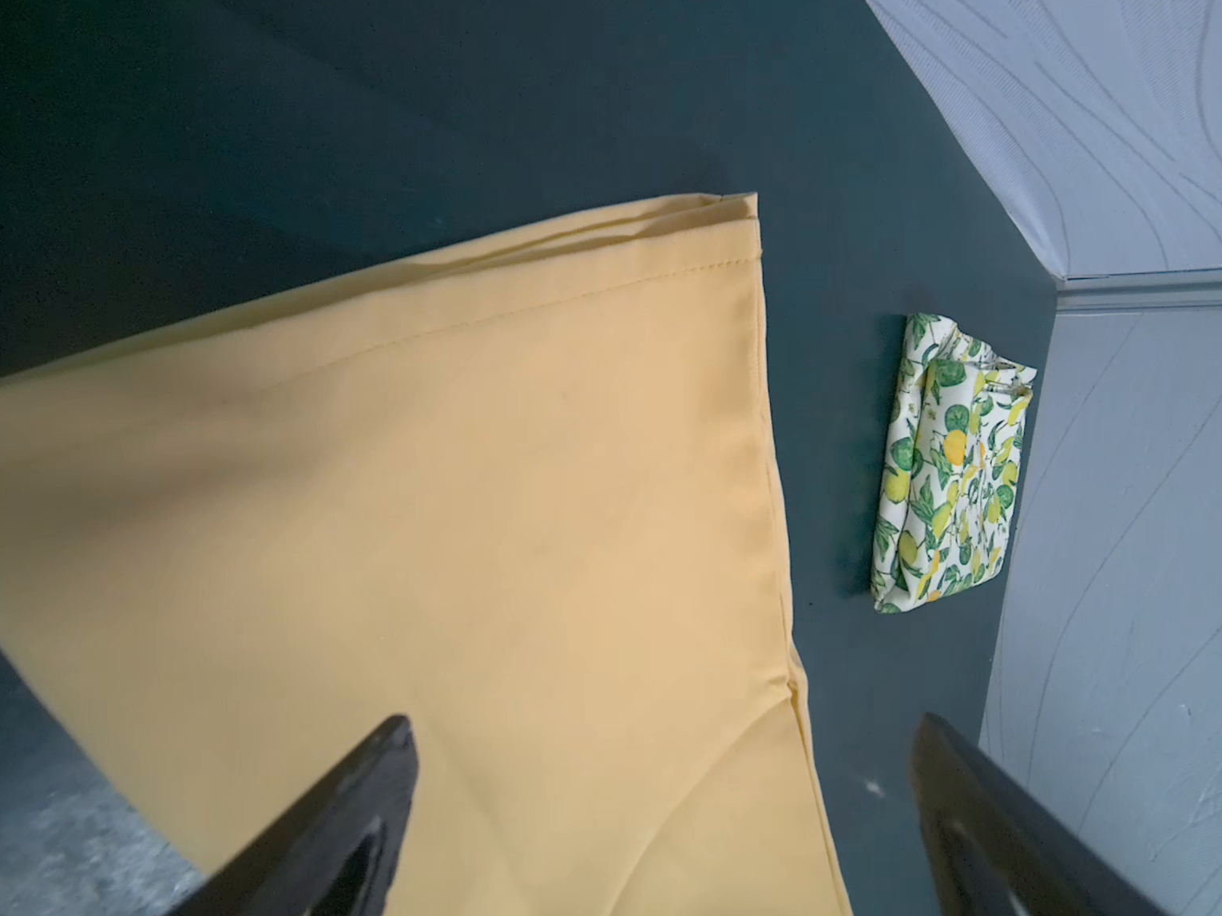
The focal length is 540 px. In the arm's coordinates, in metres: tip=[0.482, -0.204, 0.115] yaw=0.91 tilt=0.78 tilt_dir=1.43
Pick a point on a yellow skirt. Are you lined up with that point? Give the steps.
Yellow skirt: pixel (416, 487)
Spot straight below the gripper: (446, 593)
Offset right in the picture ~ -0.008 m
Offset up in the picture ~ 0.033 m
Picture right, in the arm's axes = (cos(yaw), sin(yaw)) = (cos(0.91), sin(0.91)) = (0.614, 0.790)
Picture up, in the arm's axes = (-sin(yaw), cos(yaw)) = (-0.790, 0.614)
Move = offset right * picture right + offset up * picture up = -0.008 * (0.614, 0.790) + 0.033 * (-0.790, 0.614) = (-0.031, 0.014) m
New position = tip + move = (0.482, -0.204) + (-0.031, 0.014) = (0.451, -0.190) m
Distance to move = sqrt((-0.031)**2 + 0.014**2) = 0.034 m
Lined up (within 0.02 m)? 0.034 >= 0.02, so no
